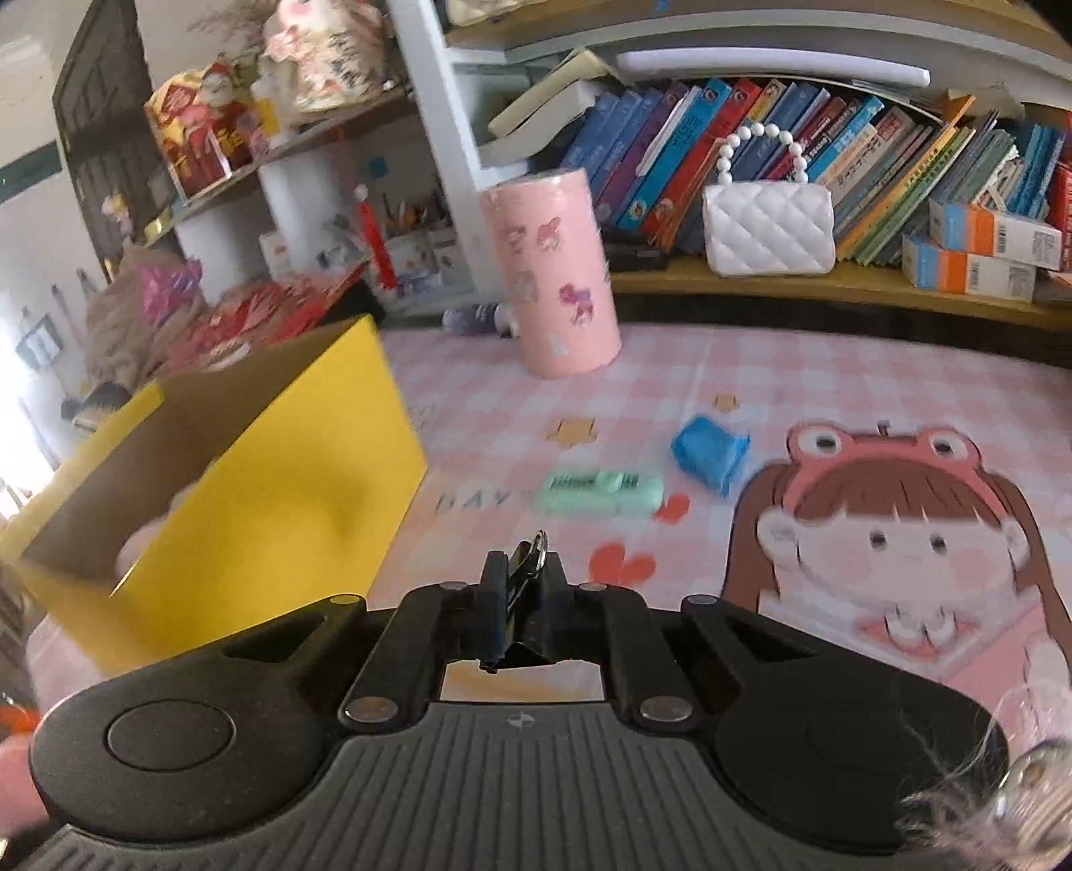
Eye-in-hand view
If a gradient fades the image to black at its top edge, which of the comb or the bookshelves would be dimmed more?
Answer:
The bookshelves
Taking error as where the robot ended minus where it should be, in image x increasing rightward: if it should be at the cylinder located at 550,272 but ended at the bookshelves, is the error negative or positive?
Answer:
Positive
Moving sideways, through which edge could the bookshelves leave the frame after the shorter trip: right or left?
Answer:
Right
